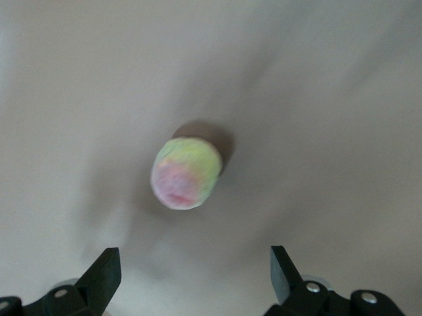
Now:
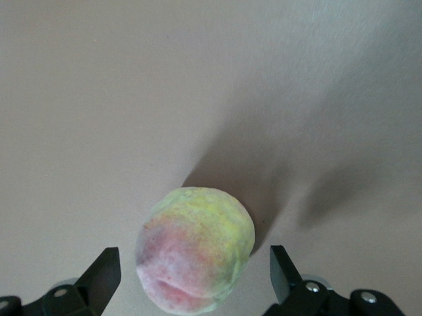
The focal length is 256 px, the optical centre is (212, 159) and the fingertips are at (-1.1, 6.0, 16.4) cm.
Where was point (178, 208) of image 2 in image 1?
[176, 153]
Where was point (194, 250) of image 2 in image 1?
[188, 176]
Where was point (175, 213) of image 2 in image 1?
[174, 156]
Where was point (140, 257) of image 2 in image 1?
[157, 182]
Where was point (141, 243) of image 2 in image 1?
[156, 174]
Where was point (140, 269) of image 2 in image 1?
[157, 188]
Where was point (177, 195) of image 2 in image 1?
[173, 144]
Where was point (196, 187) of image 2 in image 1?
[184, 138]
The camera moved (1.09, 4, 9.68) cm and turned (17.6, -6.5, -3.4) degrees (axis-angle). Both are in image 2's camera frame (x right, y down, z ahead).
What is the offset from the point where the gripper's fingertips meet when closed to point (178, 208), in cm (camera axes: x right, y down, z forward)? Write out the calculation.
In image 1: (176, 153)
Lens distortion: small
Without the rotation = (176, 153) rotated by (-17.6, 6.5, 3.4) degrees = (203, 232)
Shift in x = 203 - 178 = 25 px
Pixels from centre = 203 - 212 = -9 px
Depth = (focal length * move right - pixels from centre * move ahead) / shift = (256 * 1.09 - (-9) * 9.68) / 25 = (279.04 - (-87.12)) / 25 = 366.16 / 25 = 14.6 cm
Right of the camera = (x - centre x) * depth / focal length = (178 - 212) * 14.6 / 256 = -1.9 cm
Down from the camera = (y - centre y) * depth / focal length = (208 - 159) * 14.6 / 256 = 2.8 cm
Offset = (right, down, depth) - fingertips = (-1.9, 2.8, 14.6) - (-1.1, 6.0, 16.4) = (-0.8, -3.2, -1.8) cm
Would closing now pinch that exact spot? no
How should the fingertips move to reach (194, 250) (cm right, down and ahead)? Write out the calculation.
In image 1: (188, 176)
Lens distortion: small
Without the rotation = (188, 176) rotated by (-17.6, 6.5, 3.4) degrees = (213, 258)
Shift in x = 213 - 194 = 19 px
Pixels from centre = 213 - 212 = 1 px
Depth = (focal length * move right - pixels from centre * move ahead) / shift = (256 * 1.09 - 1 * 9.68) / 19 = (279.04 - 9.68) / 19 = 269.36 / 19 = 14.2 cm
Right of the camera = (x - centre x) * depth / focal length = (194 - 212) * 14.2 / 256 = -1.0 cm
Down from the camera = (y - centre y) * depth / focal length = (250 - 159) * 14.2 / 256 = 5.0 cm
Offset = (right, down, depth) - fingertips = (-1.0, 5.0, 14.2) - (-1.1, 6.0, 16.4) = (0.1, -1.0, -2.2) cm
Would closing now pinch that exact spot? maybe
